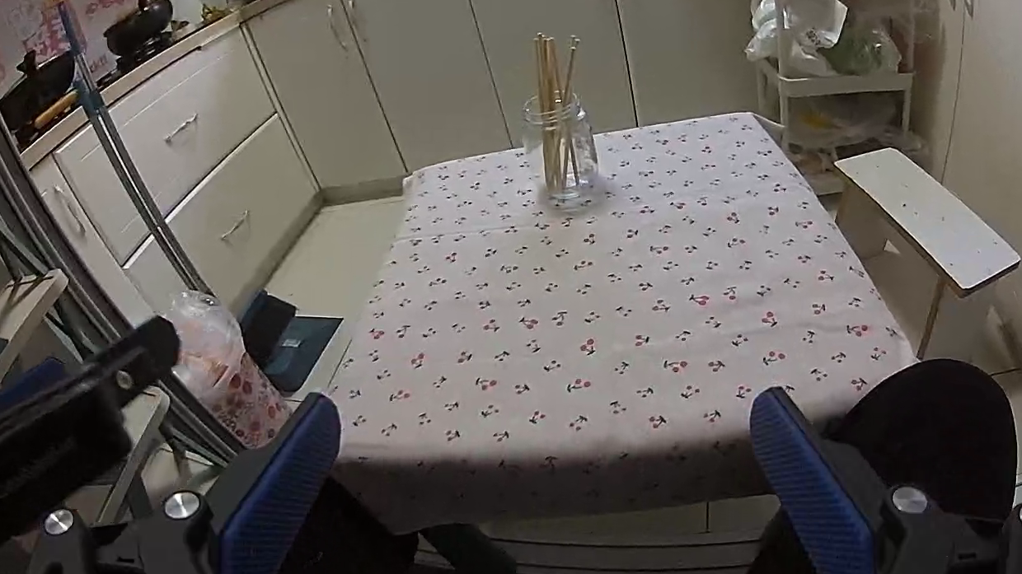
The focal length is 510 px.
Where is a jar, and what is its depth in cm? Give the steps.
Position in the image: (558, 137)
Opposite edges: (527, 155), (594, 143)
Apparent size = √((594 - 527)² + (155 - 143)²) = 68 px
Physical size ≈ 8.1 cm
Distance = focal length · physical size / apparent size = 510 · 8.1 / 68 = 60.8 cm
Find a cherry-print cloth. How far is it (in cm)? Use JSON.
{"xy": [540, 361], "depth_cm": 43.2}
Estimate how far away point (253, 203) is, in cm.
137.3
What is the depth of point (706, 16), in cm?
112.1
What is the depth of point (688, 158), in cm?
63.4
